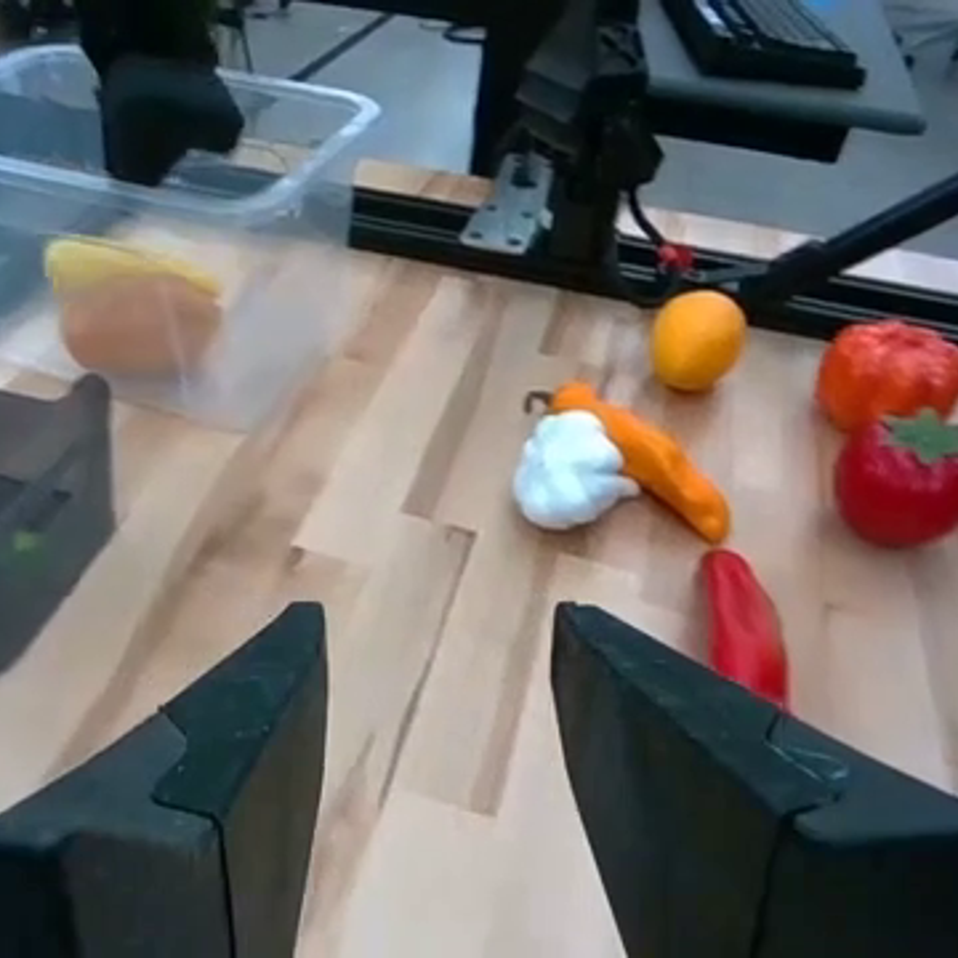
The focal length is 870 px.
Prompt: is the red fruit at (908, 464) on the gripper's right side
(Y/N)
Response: Y

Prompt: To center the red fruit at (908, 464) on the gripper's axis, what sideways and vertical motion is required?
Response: You'd move 10.3 inches to the right and 3.1 inches down.

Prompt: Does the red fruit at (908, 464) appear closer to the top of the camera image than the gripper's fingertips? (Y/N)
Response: Y.

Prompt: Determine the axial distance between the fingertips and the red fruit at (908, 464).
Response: Close to 12.2 inches.

